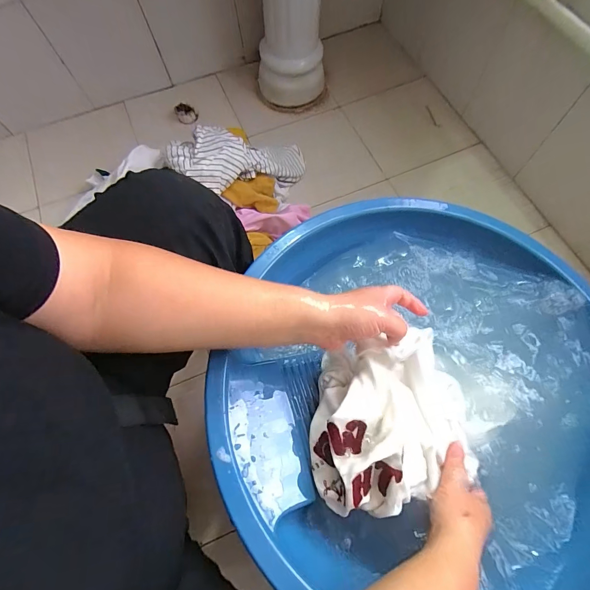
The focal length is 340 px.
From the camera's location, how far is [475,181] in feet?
3.062

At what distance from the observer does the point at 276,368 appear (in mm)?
409

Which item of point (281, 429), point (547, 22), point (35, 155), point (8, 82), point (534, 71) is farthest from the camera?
point (35, 155)

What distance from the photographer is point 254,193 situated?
80.6 centimetres

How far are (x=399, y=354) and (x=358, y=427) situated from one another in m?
0.086

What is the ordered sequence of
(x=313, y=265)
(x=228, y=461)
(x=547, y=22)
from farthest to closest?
(x=547, y=22) → (x=313, y=265) → (x=228, y=461)

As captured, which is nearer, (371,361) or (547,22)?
(371,361)

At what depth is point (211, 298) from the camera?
1.008 ft

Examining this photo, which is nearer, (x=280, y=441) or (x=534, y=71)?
(x=280, y=441)

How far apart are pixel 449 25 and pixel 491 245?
4.345ft

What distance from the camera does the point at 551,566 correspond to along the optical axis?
34.8 cm

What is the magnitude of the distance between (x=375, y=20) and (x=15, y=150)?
4.276 ft

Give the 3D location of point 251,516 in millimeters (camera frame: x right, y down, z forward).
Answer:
(-41, 208, 322)

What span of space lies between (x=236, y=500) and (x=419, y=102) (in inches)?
44.93

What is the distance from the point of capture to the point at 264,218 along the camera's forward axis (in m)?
0.799

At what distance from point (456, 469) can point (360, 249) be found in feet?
0.985

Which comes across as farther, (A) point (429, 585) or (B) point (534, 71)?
(B) point (534, 71)

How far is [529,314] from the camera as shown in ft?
1.450

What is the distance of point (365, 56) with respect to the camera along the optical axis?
1341 mm

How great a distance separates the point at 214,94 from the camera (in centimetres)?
109.4

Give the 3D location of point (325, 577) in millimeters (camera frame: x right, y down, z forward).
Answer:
(29, 266, 323)

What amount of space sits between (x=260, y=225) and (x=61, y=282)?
572 mm

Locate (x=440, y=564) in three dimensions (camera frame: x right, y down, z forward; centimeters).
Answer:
(12.6, 23.2, 29.5)
